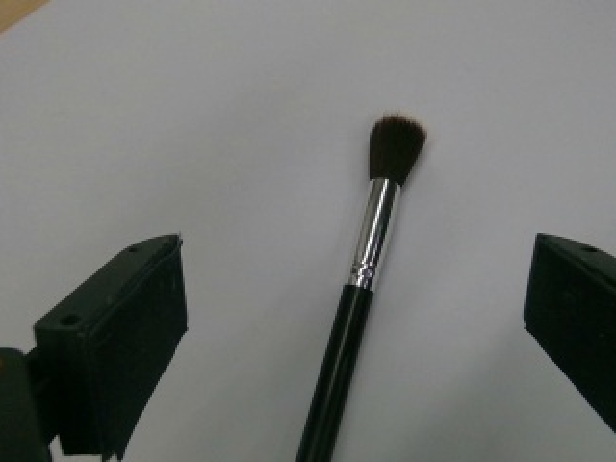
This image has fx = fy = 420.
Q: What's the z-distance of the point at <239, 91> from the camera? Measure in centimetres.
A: Around 21.3 cm
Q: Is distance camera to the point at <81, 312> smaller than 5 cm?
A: Nope
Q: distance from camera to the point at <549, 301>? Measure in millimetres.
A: Around 89 mm
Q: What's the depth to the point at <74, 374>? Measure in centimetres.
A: Around 6.2 cm
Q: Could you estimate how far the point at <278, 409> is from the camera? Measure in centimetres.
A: Around 15.5 cm
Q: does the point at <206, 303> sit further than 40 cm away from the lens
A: Nope
